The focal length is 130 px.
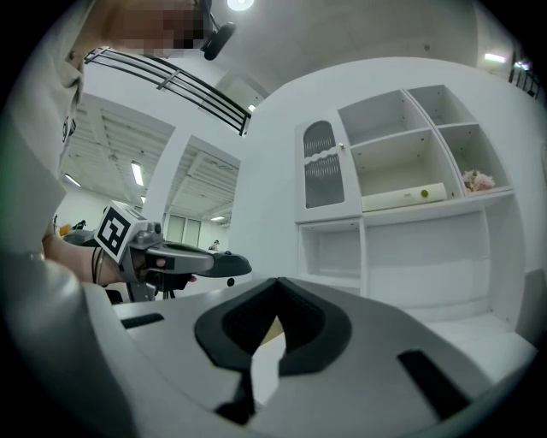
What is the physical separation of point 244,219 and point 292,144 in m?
0.868

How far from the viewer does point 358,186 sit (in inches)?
17.07

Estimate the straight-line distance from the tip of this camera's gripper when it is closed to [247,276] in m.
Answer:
0.785

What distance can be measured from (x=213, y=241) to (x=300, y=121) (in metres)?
5.557

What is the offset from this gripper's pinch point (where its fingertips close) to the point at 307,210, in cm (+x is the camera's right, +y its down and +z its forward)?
(14.3, -7.8, 45.1)

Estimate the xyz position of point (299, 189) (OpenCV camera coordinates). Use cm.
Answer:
(11.2, -13.0, 61.1)

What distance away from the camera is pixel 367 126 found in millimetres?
609

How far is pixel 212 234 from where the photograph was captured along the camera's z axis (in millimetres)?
5353

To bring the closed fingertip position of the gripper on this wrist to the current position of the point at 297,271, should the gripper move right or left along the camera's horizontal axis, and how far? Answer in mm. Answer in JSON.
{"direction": "right", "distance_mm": 101}

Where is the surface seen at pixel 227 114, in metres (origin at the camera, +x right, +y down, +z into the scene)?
(-0.849, -1.788, 1.837)

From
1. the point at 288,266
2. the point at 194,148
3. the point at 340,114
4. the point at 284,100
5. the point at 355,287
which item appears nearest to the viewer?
the point at 355,287

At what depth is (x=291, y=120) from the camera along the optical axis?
1.193 meters

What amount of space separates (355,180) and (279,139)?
107.8 centimetres

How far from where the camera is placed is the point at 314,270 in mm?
644

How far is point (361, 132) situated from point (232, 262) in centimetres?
115.9

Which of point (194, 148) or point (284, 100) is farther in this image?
point (194, 148)

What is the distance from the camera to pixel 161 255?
13.7cm

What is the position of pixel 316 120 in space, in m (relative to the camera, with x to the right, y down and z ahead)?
(0.233, -0.558, 0.631)

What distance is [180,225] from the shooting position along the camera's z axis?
481.3cm

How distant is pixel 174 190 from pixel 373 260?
13.275 ft

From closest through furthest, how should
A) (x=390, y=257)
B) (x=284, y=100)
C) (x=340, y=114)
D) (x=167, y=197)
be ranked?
(x=390, y=257), (x=340, y=114), (x=167, y=197), (x=284, y=100)

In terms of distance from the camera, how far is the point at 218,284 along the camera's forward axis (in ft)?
2.042

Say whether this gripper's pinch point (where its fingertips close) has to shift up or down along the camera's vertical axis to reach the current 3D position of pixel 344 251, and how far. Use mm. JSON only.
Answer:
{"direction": "down", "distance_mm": 132}

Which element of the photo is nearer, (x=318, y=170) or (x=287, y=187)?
(x=318, y=170)

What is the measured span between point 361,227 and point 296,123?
1.198 meters

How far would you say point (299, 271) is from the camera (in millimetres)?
538

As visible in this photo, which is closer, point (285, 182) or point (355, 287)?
point (355, 287)
